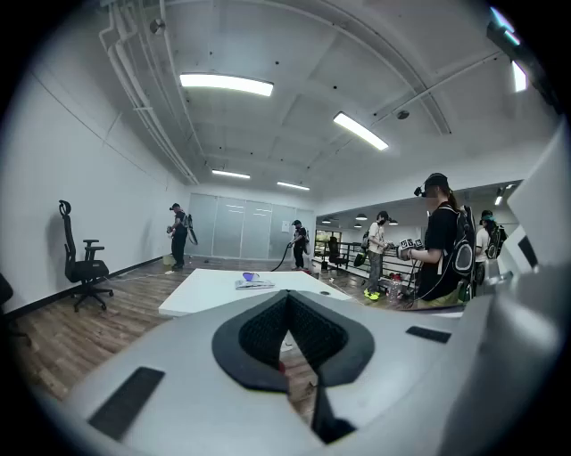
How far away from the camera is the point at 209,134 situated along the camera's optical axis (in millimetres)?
3058

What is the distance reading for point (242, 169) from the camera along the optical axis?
15.780 feet

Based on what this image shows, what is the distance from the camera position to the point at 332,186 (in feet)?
16.23

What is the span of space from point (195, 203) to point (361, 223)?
6.64 m

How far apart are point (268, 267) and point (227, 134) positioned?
4.10m

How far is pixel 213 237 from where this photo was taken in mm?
4522

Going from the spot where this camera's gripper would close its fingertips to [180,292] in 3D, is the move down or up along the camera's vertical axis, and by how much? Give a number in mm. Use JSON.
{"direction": "down", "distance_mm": 254}

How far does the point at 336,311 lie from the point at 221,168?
224.25 inches

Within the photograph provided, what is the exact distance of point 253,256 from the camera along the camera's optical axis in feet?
16.19

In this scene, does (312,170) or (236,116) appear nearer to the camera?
(236,116)

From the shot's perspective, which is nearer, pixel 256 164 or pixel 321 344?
pixel 321 344

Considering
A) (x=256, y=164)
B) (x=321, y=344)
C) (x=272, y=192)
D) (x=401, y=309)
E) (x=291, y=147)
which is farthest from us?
(x=272, y=192)

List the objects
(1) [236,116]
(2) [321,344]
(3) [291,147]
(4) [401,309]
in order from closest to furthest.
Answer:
1. (2) [321,344]
2. (4) [401,309]
3. (1) [236,116]
4. (3) [291,147]

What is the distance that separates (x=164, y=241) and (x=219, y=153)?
318.1 cm

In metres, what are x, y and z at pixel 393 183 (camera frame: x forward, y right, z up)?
(2.659, 2.582, 1.070)

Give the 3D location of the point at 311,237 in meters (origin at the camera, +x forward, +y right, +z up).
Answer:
(5.765, 1.132, -0.439)

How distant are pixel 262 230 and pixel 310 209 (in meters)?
2.29

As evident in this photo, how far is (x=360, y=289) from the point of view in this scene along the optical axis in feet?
8.41

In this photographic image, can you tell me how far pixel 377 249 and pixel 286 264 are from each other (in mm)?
3302

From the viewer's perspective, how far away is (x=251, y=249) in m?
4.93

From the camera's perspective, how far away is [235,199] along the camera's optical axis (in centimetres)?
488.1

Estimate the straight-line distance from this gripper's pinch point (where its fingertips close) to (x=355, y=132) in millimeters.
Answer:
2476

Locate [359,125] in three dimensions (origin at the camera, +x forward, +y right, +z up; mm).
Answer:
(1554, 1093, 1511)

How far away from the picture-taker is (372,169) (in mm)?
3219

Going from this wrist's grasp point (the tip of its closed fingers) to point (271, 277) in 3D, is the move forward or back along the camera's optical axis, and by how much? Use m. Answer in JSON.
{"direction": "forward", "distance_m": 0.825}

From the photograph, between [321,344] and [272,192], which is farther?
[272,192]

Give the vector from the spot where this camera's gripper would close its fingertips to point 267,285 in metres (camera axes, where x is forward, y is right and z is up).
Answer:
(0.607, -0.112, -0.274)
